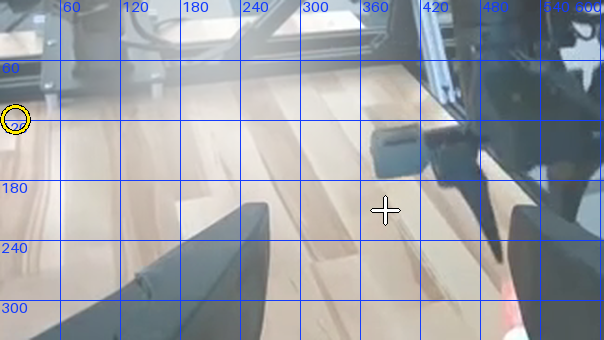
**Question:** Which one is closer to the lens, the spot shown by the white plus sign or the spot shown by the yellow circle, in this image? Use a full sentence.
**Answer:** Of the spot shown by the yellow circle and the spot shown by the white plus sign, the one nearer the lens is the spot shown by the white plus sign.

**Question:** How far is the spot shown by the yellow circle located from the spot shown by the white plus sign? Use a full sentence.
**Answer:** The vector from the spot shown by the yellow circle to the spot shown by the white plus sign has a length of 38.9 centimeters.

